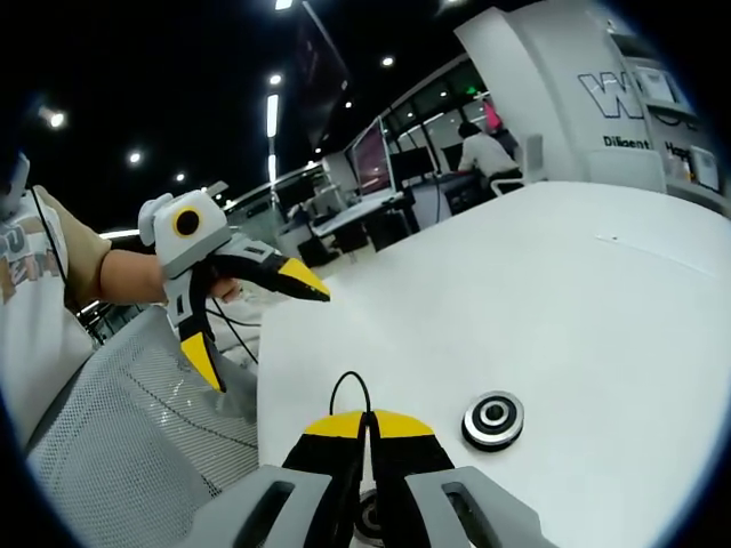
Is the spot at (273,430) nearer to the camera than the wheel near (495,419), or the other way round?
wheel near (495,419)
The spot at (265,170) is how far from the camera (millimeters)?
3980
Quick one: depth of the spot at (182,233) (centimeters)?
16
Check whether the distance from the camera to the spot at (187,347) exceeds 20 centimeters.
No.
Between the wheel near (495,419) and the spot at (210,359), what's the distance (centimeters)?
19
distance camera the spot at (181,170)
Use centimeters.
243
